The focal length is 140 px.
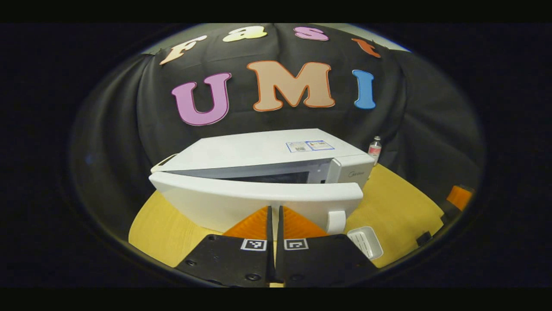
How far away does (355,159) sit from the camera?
190mm

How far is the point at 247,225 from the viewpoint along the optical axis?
0.100 m

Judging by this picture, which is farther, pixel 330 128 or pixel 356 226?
pixel 330 128

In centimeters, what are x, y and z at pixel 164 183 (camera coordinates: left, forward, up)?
(16.9, 15.5, -4.5)

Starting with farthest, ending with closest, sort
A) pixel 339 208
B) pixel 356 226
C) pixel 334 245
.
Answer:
pixel 356 226
pixel 339 208
pixel 334 245

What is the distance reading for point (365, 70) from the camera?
42.9 centimetres

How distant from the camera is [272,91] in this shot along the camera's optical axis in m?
0.498

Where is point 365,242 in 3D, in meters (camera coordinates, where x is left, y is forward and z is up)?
(-0.247, 0.251, -0.264)

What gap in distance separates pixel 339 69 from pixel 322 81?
12.2 centimetres

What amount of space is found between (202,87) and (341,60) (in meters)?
0.636

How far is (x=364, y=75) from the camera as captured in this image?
0.438 metres

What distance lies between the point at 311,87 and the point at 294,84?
7.4 centimetres

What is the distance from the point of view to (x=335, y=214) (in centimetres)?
14.4

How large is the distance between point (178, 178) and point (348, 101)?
676 mm

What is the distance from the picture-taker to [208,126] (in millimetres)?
545

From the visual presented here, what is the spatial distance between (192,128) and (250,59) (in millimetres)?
435

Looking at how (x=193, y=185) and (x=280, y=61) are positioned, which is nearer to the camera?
(x=193, y=185)

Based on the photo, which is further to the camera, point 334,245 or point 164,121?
point 164,121

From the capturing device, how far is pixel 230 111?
1.713 ft

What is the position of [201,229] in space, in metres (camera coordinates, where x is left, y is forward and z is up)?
(0.220, 0.312, -0.239)

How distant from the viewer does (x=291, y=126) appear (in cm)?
57.8

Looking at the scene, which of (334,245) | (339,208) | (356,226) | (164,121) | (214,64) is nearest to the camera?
(334,245)

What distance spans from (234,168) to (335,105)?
1.833 ft
